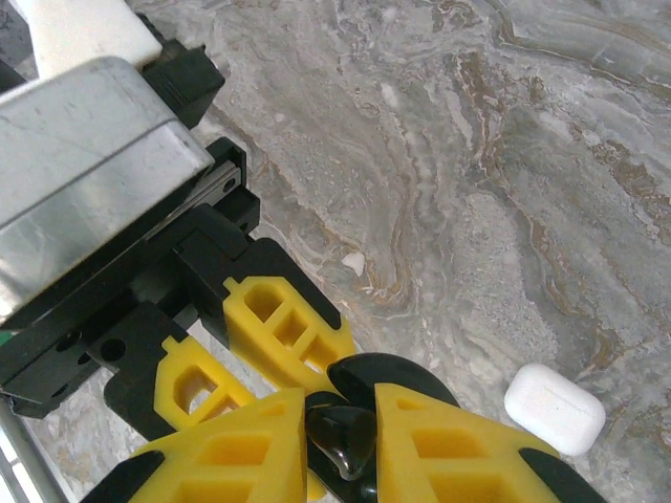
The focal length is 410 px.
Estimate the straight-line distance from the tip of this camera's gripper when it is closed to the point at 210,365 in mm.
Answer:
41

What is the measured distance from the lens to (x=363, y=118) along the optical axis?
1.330 ft

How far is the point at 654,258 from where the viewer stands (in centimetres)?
31.4

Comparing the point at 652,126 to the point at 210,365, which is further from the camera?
the point at 652,126

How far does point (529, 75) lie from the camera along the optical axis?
390mm

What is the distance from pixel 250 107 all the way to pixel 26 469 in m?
0.388

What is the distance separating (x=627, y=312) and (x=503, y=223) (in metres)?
0.111

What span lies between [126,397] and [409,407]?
0.071m

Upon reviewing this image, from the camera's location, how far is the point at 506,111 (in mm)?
381

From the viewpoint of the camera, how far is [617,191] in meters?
0.337

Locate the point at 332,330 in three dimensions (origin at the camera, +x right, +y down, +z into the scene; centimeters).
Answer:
(-0.1, 2.5, 13.2)

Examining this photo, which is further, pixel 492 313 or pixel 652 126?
pixel 652 126

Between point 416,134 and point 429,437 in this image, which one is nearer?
point 429,437

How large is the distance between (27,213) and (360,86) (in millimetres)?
406

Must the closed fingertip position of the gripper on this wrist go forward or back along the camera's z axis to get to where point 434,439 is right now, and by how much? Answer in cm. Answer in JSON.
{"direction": "back", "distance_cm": 2.2}

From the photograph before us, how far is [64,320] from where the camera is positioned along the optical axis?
0.102m

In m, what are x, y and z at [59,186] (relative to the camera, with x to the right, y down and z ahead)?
(-0.039, -0.009, 0.057)

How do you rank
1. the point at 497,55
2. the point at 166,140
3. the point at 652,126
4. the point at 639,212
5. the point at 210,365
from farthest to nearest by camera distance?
the point at 497,55
the point at 652,126
the point at 639,212
the point at 210,365
the point at 166,140

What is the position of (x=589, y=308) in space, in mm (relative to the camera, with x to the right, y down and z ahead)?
(193, 43, 309)

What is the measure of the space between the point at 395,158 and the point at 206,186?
0.273 metres

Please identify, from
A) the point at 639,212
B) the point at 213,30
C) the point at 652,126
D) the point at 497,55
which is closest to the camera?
the point at 639,212

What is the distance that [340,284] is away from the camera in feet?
1.148

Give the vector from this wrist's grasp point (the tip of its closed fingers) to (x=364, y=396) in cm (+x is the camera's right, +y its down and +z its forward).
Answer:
(0.6, 0.4, 1.9)

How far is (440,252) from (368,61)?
0.225 metres

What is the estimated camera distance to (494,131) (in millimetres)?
376

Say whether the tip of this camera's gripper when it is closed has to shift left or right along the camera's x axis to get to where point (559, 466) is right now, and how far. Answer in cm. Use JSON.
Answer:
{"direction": "right", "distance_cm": 3.1}

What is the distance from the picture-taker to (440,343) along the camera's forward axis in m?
0.319
